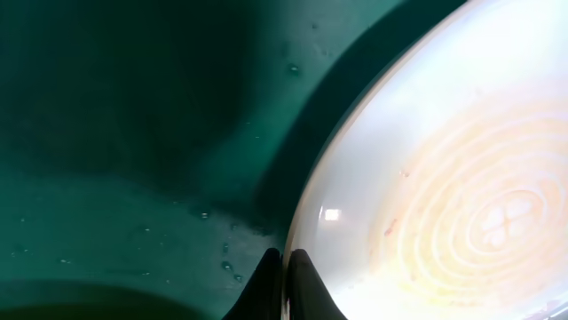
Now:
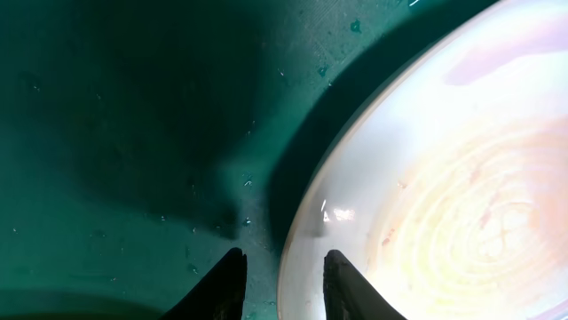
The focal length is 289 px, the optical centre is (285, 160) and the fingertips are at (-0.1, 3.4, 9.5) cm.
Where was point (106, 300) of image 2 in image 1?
[138, 294]
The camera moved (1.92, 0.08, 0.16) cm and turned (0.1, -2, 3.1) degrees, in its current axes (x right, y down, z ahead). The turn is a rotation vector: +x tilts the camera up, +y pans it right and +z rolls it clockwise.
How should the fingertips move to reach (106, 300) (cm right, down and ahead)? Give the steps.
In image 1: (138, 294)
Lens distortion: small
Corrected for the turn = (138, 294) rotated by (-0.1, 2, -3.1) degrees = (158, 300)
Disparity in x = 158 - 106 = 52 px
Pixels from centre = 158 - 285 = -127 px
Depth = (focal length · move right - pixels from centre · move ahead) / disparity = (289 · 1.92 - (-127) · 0.16) / 52 = (554.88 - (-20.32)) / 52 = 575.2 / 52 = 11.1 cm
Right of the camera = (x - centre x) · depth / focal length = (106 - 285) · 11.1 / 289 = -6.9 cm
Down from the camera = (y - centre y) · depth / focal length = (300 - 160) · 11.1 / 289 = 5.4 cm
Offset = (right, down, depth) - fingertips = (-6.9, 5.4, 11.1) - (-0.1, 3.4, 9.5) = (-6.8, 2.0, 1.6) cm
Would the fingertips close on that exact spot? no
